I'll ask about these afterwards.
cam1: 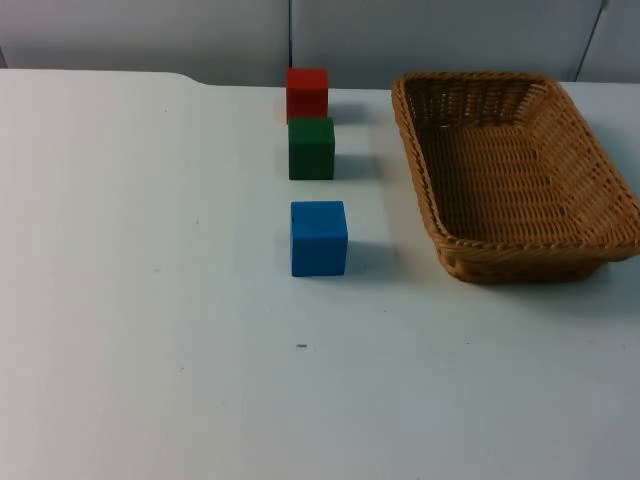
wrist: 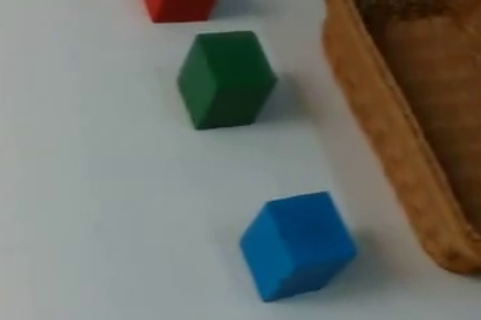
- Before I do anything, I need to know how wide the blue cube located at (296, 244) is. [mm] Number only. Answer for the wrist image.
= 71
